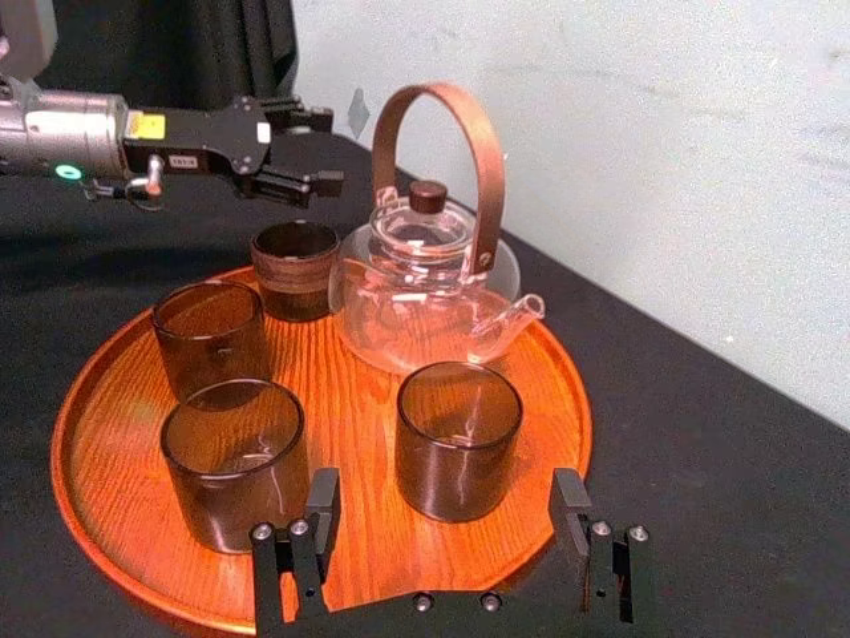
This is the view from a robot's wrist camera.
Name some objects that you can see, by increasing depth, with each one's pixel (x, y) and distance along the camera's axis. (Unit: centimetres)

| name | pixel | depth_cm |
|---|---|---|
| round wooden tray | [110, 480] | 28.5 |
| brown glass cup | [235, 455] | 30.2 |
| brown glass cup | [458, 424] | 32.1 |
| clear glass teapot | [426, 281] | 34.0 |
| brown glass cup | [210, 332] | 36.4 |
| brown glass cup | [292, 261] | 38.7 |

